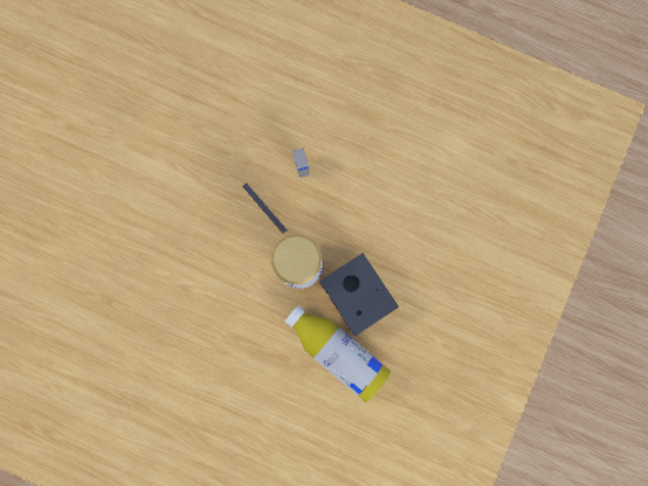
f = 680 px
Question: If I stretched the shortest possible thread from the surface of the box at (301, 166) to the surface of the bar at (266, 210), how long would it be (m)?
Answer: 0.06 m.

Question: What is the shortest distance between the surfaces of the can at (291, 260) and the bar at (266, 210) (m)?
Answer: 0.02 m.

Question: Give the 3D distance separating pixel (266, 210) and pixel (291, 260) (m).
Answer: 0.15 m.

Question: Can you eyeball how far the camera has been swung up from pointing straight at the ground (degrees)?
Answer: 6 degrees.

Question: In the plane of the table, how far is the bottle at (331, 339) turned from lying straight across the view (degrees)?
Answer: 40 degrees.

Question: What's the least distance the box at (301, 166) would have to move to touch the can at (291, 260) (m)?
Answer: 0.10 m.

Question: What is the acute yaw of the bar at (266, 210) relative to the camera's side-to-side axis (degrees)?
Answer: 49 degrees.

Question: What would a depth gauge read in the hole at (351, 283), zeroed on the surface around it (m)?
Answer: 0.05 m.

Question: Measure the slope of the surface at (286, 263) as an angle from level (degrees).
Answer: 0 degrees.

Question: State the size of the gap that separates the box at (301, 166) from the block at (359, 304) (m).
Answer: 0.14 m.

